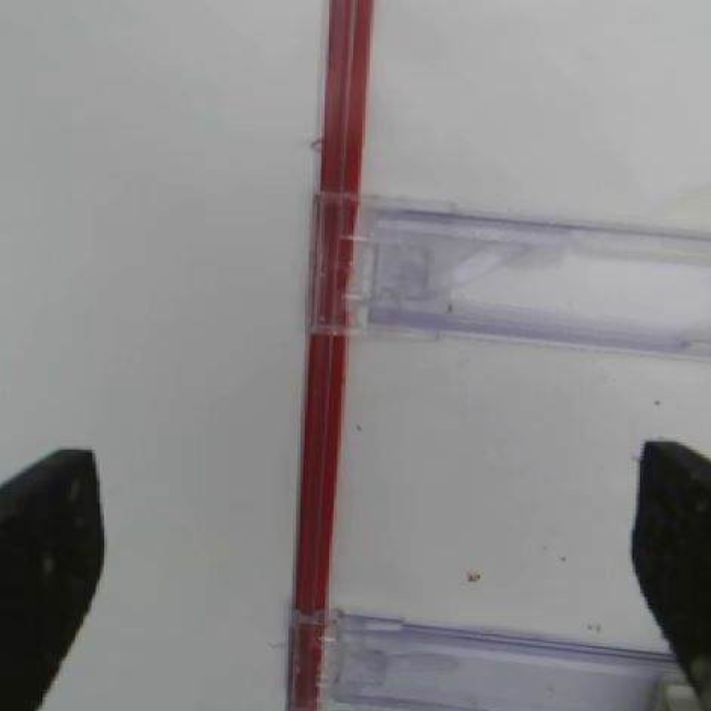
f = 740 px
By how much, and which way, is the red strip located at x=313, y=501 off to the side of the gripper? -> Should be 1.6 centimeters to the left.
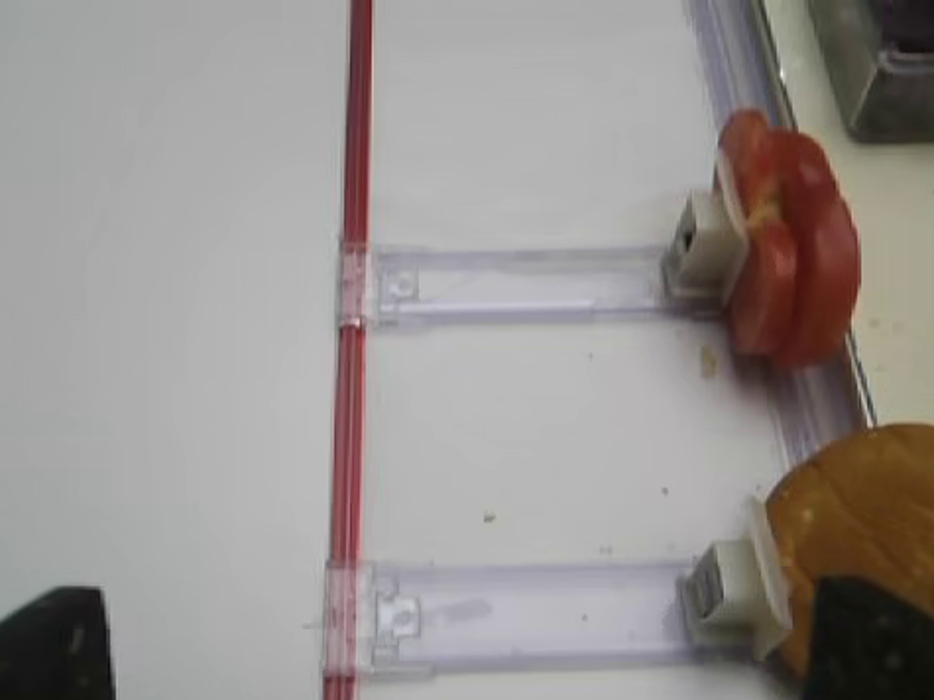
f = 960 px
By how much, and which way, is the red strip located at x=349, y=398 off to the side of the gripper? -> Should be 3.9 centimeters to the left.
